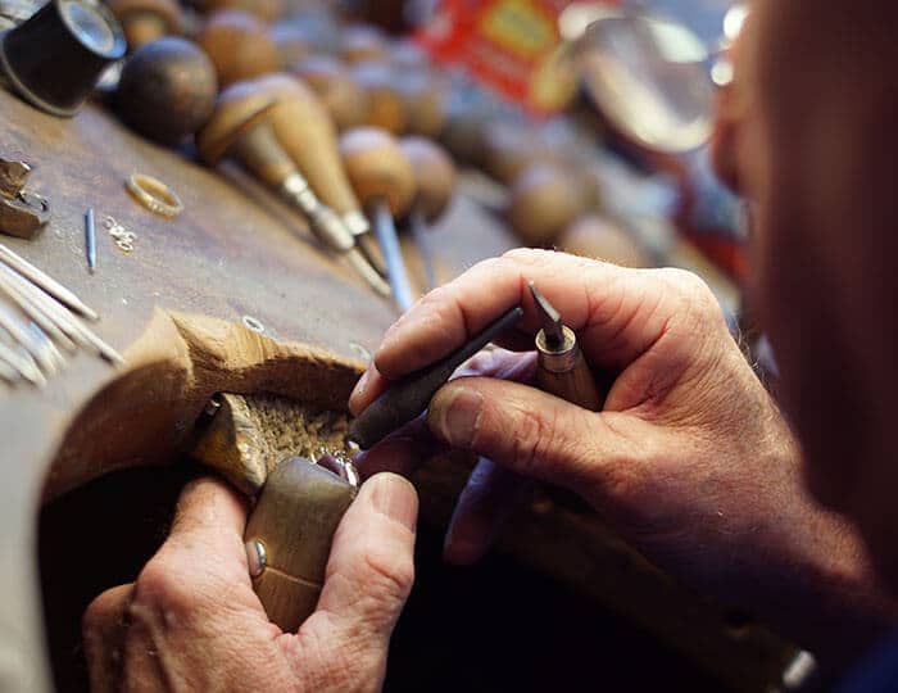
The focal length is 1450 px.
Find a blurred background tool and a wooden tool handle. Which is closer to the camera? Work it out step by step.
Blurred background tool: pixel (276, 167), depth: about 60.1 cm
Wooden tool handle: pixel (294, 538), depth: about 41.9 cm
Comparison: 41.9 < 60.1
Closer: wooden tool handle
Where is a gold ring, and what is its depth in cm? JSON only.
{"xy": [154, 195], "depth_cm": 50.8}
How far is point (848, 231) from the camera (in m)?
0.32
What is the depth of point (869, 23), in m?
0.30
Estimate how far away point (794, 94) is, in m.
0.32
